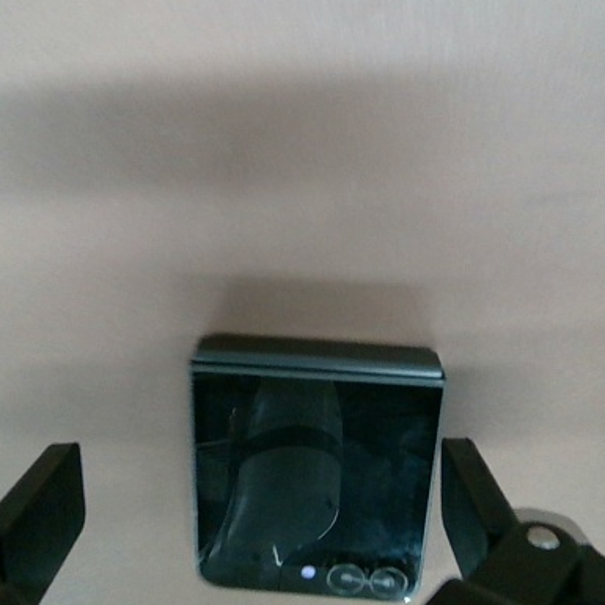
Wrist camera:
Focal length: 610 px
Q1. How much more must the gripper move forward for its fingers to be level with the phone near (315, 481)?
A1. 1.3 cm

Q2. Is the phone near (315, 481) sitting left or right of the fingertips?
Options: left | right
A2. right

